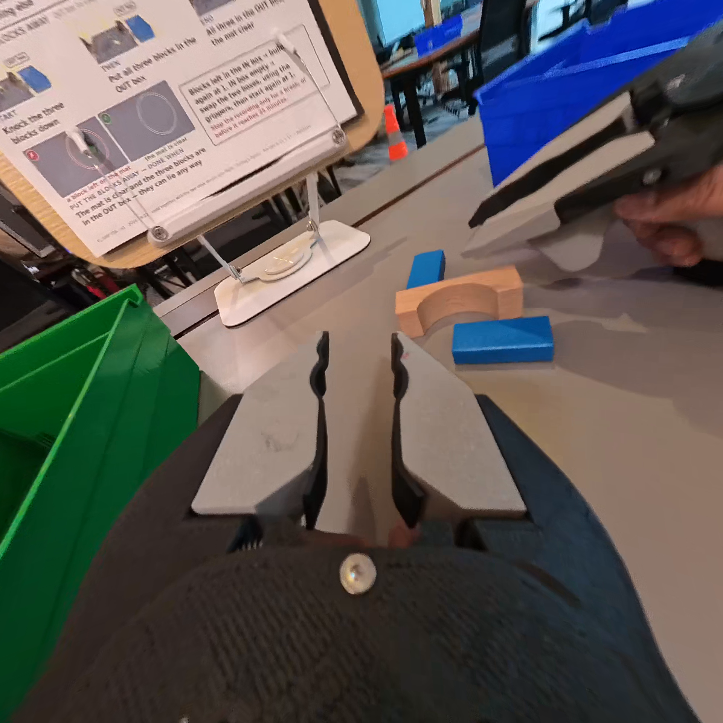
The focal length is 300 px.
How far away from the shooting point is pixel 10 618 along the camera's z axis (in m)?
0.096

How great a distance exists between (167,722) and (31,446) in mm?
426

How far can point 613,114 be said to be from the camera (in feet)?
0.545

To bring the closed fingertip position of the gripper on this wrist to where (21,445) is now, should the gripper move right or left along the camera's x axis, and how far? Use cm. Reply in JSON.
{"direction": "left", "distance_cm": 34.5}

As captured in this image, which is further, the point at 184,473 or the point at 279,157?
the point at 279,157

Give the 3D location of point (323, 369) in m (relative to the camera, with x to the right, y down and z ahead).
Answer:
(-0.014, 0.003, 0.110)

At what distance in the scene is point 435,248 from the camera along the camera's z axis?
1.109ft

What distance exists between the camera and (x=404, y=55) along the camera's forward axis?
10.394ft

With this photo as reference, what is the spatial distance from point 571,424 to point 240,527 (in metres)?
0.174

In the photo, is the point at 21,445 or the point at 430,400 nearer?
the point at 430,400

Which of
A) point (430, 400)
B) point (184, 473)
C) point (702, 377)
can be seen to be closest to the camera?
point (184, 473)

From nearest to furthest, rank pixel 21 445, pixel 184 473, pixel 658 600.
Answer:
pixel 184 473 → pixel 658 600 → pixel 21 445

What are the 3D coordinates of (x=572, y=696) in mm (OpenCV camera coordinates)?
(27, 42, 38)

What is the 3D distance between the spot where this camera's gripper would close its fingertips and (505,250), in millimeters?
216

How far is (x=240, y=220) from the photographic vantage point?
138.4cm

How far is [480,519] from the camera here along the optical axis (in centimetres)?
6.2

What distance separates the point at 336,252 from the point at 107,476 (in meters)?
0.346

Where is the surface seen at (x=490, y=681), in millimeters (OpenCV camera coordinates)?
(17, 42, 39)

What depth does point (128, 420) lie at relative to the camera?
187 millimetres

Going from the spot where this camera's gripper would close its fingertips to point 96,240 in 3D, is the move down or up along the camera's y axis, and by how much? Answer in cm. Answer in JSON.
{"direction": "up", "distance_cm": 9.2}

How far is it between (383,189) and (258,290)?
0.296 metres

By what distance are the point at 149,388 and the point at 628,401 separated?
12.05 inches

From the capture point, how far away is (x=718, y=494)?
0.126m

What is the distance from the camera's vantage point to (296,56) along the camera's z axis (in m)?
0.277

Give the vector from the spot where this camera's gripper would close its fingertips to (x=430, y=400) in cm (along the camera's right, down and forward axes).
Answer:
(2.1, 2.6, -6.1)

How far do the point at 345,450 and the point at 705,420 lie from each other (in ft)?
0.614
